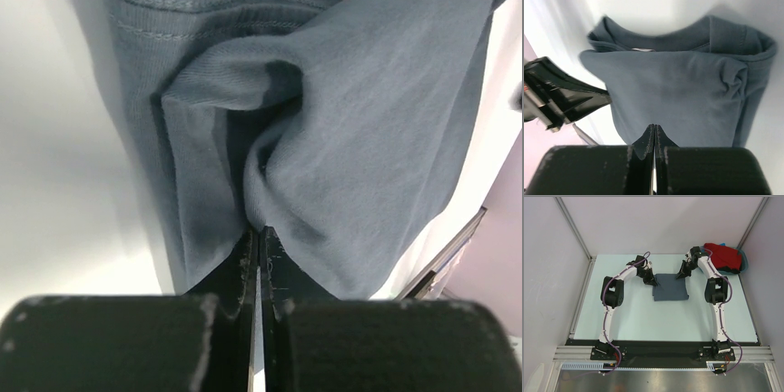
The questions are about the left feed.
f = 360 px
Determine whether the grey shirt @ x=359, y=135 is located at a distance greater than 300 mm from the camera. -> No
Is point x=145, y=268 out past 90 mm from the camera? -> Yes
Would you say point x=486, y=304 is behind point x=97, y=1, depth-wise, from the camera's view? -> Yes
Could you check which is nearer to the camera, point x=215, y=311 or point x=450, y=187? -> Point x=215, y=311
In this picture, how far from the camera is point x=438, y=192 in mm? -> 262 mm
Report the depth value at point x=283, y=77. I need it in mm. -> 96 mm
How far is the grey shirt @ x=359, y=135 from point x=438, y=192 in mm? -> 160 mm
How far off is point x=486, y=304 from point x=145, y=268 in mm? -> 958 mm
